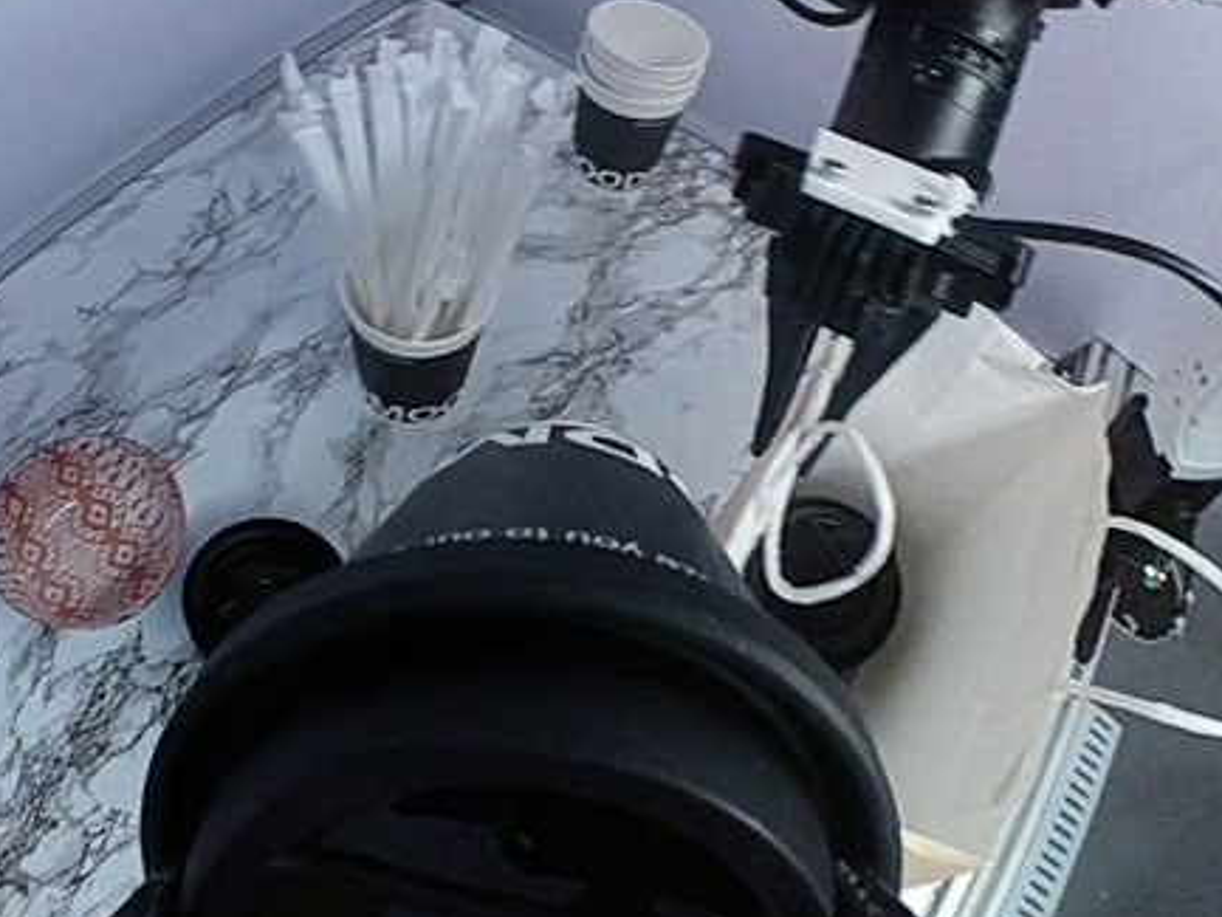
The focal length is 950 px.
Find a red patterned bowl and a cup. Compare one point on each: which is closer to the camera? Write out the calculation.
Red patterned bowl: at (88, 514), depth ≈ 53.0 cm
Cup: at (644, 55), depth ≈ 62.4 cm
Depths: 53.0 < 62.4
Closer: red patterned bowl
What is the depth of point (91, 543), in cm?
52.6
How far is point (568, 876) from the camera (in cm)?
8.3
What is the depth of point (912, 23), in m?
0.269
